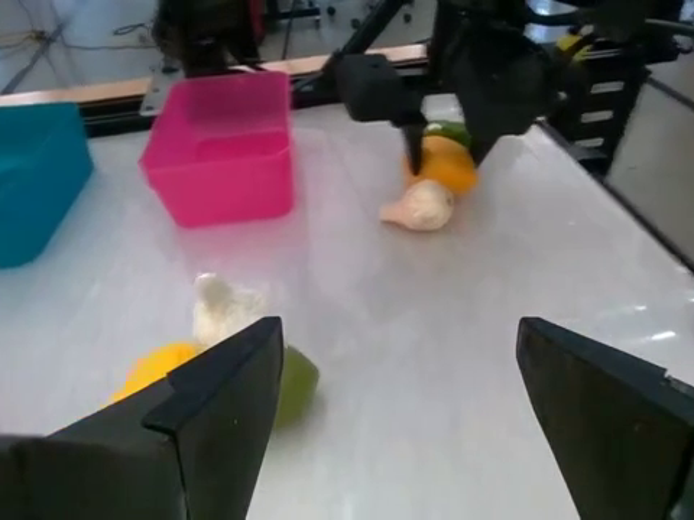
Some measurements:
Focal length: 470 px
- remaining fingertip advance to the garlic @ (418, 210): 0.273 metres.
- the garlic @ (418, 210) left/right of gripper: Right.
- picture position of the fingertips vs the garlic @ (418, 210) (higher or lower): Lower.
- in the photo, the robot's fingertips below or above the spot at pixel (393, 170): Below.
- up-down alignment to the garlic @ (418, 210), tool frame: Down by 0.032 metres.
